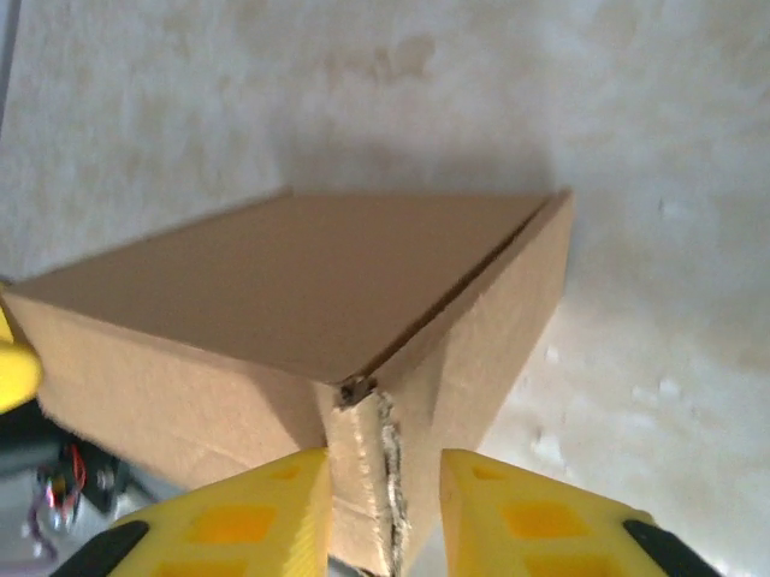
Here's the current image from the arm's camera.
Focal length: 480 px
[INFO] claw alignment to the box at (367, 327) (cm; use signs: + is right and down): (-0.4, -2.4)
